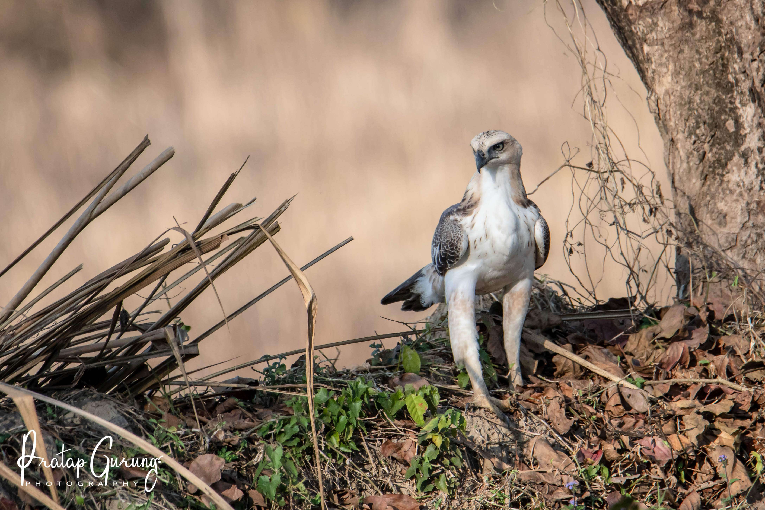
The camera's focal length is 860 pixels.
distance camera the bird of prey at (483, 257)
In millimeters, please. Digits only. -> 1937
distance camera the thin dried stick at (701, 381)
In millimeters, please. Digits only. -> 1934
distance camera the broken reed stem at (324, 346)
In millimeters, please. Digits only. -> 1944
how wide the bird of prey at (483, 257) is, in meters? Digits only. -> 0.25
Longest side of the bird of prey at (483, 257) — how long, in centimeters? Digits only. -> 62
